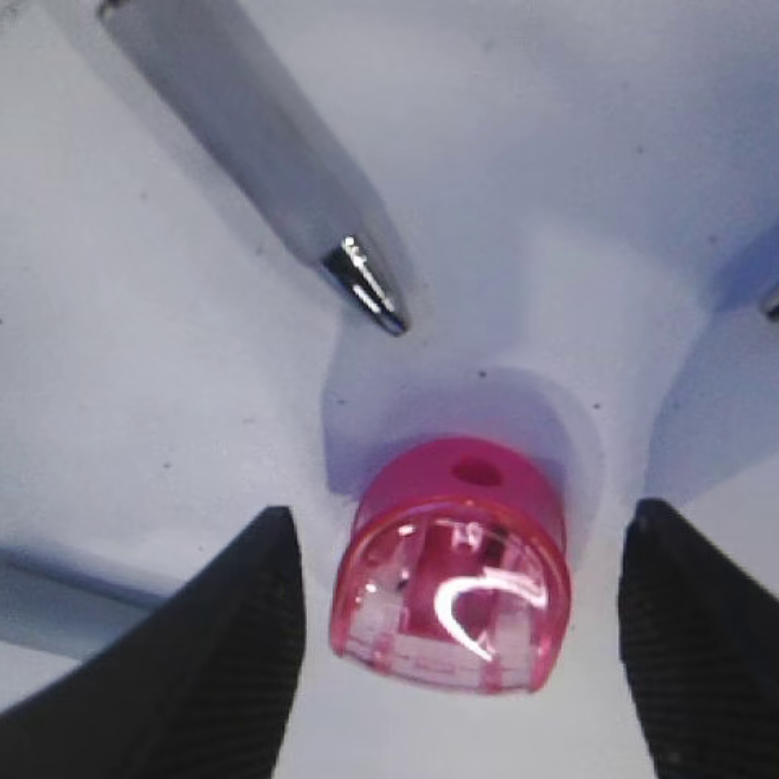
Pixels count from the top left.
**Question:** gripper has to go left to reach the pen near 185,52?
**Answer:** yes

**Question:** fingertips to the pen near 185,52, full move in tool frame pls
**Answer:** 3.3 cm to the left, 6.7 cm up, 0.7 cm forward

